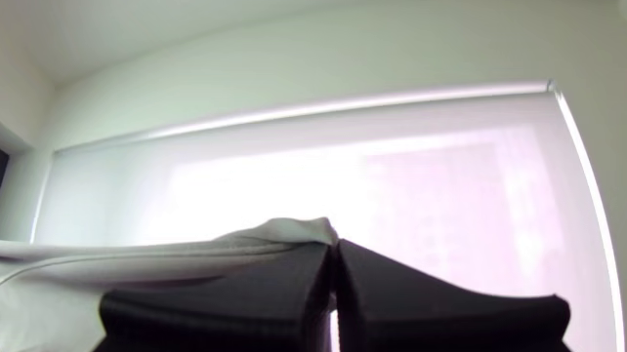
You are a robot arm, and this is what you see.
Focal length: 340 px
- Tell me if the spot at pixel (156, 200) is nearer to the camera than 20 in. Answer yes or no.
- no
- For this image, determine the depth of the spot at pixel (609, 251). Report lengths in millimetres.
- about 552 mm
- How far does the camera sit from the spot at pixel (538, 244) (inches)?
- about 24.2 in
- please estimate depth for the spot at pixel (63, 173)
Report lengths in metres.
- about 0.941 m
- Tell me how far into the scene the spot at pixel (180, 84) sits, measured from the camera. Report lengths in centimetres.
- about 94.6 cm
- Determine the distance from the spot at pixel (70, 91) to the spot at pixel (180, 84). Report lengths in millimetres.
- about 630 mm
